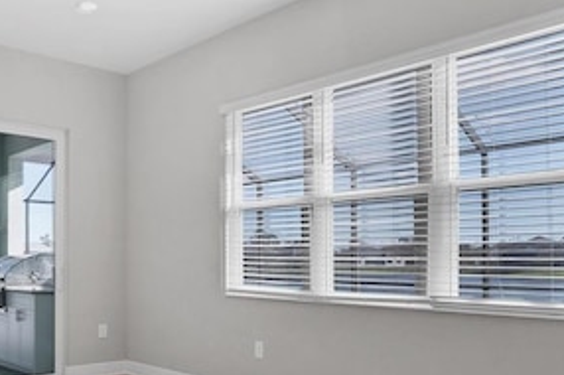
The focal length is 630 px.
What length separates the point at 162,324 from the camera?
17.2 ft

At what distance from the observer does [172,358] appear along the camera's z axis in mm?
5119

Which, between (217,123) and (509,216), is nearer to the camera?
(509,216)

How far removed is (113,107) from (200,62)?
113 cm

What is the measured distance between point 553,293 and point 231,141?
2608 mm

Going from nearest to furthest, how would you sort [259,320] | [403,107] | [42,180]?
[403,107] → [259,320] → [42,180]

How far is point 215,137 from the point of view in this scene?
16.3 feet

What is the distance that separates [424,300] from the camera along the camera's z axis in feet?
11.4

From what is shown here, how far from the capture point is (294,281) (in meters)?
4.30

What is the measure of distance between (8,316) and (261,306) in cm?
220

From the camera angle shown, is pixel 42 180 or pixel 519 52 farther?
pixel 42 180

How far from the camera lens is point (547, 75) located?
3198 millimetres

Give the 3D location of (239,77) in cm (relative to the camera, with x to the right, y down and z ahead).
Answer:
(-33, -80, 481)

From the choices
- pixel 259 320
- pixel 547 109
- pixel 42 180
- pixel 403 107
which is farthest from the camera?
pixel 42 180

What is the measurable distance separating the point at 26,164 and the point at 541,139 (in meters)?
4.00

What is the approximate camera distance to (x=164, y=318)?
17.2ft

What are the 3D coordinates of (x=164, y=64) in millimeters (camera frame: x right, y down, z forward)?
(-1016, -1037, 5522)

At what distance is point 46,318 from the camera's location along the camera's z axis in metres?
5.19

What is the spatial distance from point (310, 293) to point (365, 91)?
1314 mm

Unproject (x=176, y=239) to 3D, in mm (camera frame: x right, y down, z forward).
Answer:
(-885, 443, 5214)

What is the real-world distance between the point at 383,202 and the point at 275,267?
3.37ft

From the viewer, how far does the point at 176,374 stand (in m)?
5.05
